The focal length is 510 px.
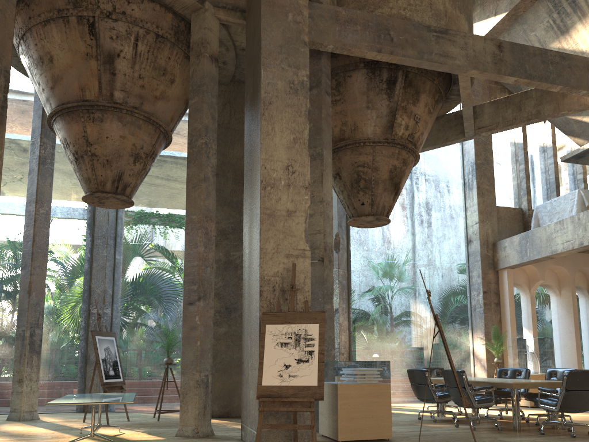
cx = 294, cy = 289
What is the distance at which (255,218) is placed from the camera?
20.4 feet

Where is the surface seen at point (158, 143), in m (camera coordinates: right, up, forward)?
(-2.29, 2.45, 8.51)

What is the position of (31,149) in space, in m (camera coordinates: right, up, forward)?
(-4.99, 2.65, 9.61)

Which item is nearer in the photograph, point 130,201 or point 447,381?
point 447,381

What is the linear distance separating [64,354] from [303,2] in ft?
119

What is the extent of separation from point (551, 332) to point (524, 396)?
4938 centimetres

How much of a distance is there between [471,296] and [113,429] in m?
9.42

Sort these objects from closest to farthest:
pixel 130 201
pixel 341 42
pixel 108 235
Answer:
1. pixel 341 42
2. pixel 130 201
3. pixel 108 235

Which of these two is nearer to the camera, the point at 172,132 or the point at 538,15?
the point at 172,132

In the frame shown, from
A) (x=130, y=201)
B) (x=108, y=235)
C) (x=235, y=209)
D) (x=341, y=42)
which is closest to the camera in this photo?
(x=341, y=42)

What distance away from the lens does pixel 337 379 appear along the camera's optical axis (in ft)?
170

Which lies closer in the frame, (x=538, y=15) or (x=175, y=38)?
(x=175, y=38)

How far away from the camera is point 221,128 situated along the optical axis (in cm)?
969

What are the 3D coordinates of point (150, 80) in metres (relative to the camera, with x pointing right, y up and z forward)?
(-2.24, 3.26, 7.90)

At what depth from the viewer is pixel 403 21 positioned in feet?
26.2

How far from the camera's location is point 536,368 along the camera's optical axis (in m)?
44.6

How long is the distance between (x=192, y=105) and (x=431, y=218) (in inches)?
2050

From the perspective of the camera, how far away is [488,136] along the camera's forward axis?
13.5 meters

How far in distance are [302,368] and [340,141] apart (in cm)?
533

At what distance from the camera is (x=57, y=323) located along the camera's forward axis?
38558 mm

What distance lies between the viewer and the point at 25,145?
41196mm

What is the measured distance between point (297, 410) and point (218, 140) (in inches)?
249

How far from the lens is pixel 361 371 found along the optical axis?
3033 cm
